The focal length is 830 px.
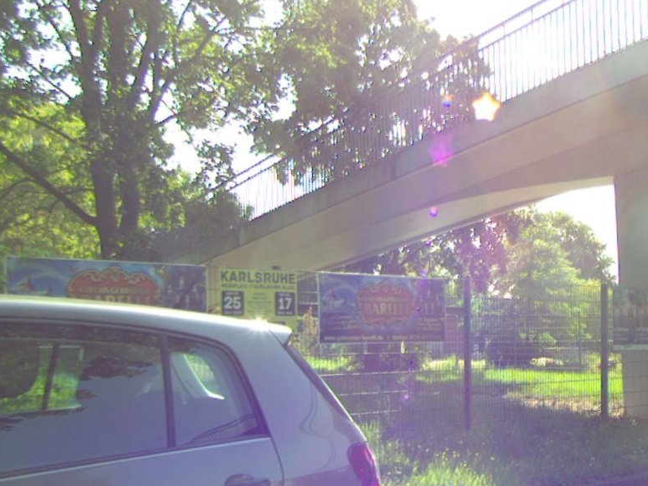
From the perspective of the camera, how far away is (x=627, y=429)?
9501 millimetres

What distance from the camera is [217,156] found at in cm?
1462

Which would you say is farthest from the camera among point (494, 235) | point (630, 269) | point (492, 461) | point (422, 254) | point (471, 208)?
point (422, 254)

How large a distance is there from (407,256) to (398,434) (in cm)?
1658

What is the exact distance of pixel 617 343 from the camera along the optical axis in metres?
10.7

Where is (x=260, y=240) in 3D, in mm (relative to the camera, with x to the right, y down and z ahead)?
(-1433, -23, 19913)

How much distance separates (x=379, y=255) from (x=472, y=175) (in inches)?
348

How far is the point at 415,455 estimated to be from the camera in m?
7.62

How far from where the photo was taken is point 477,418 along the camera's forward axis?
34.8 feet

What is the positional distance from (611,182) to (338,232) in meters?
6.69

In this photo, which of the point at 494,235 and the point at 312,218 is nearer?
the point at 312,218

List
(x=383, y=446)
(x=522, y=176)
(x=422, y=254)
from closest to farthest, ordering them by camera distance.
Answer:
1. (x=383, y=446)
2. (x=522, y=176)
3. (x=422, y=254)

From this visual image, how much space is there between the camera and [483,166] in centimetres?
1456

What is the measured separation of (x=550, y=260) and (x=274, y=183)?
27.8 m

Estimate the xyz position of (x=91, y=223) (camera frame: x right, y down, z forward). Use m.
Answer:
(-4.48, -0.33, 16.82)

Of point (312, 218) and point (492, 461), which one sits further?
point (312, 218)

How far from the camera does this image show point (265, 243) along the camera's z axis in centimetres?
2009

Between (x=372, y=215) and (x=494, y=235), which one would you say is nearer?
(x=372, y=215)

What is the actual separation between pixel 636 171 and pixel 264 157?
907cm

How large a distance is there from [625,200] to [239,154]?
684cm

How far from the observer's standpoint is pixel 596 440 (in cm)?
857

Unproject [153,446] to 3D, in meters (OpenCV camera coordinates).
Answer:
(-0.71, 0.83, 3.51)

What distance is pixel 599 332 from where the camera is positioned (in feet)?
34.5
